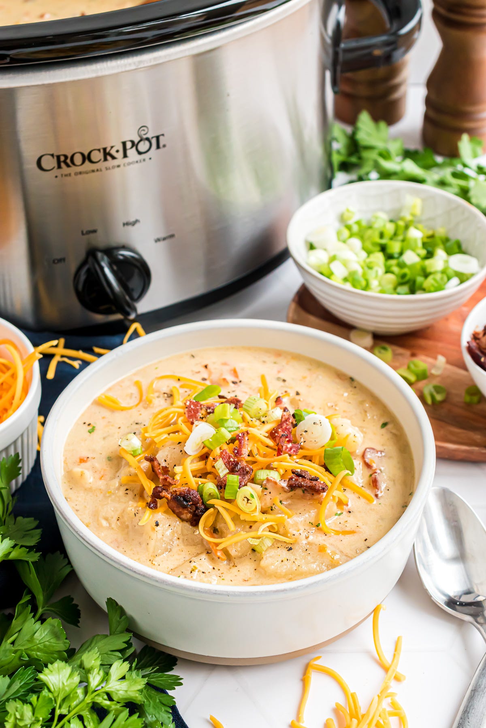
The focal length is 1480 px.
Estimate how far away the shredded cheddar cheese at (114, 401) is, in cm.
76.6
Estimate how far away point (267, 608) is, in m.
0.686
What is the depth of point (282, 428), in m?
0.726
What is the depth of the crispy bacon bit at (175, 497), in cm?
70.8
